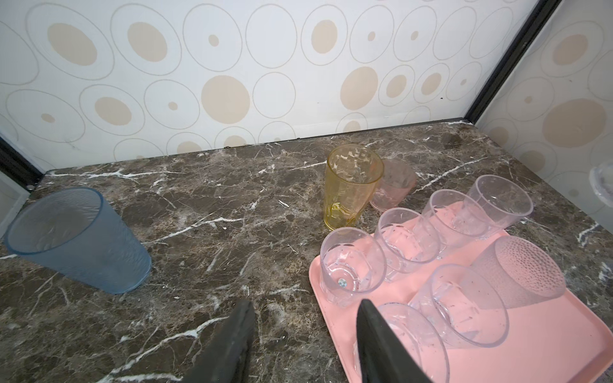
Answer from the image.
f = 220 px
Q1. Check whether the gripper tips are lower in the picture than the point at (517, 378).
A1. No

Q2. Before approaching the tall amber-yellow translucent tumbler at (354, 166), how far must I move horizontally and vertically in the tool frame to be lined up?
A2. 8.6 cm right and 3.6 cm down

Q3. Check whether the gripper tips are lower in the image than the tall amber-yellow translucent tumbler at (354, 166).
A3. Yes

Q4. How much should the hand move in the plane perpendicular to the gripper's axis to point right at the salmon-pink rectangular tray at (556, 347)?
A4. 35.6 cm right and 22.9 cm down

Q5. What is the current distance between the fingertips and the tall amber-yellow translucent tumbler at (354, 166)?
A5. About 28.4 cm

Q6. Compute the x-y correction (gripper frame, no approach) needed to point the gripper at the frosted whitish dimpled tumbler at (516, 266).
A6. 26.9 cm right and 11.1 cm down

